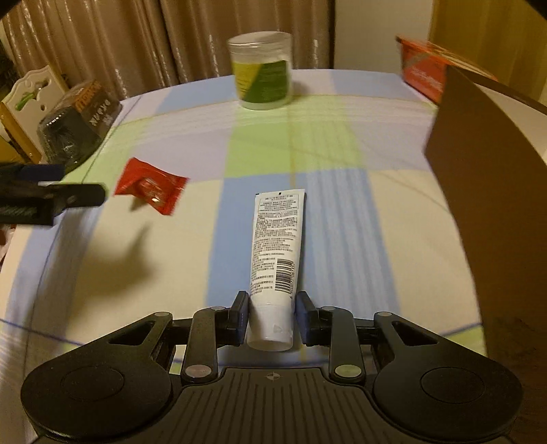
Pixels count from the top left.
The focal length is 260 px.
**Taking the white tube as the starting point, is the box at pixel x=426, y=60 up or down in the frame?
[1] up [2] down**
[1]

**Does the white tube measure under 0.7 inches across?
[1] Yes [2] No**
[2]

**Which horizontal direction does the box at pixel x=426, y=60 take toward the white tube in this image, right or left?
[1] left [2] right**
[1]

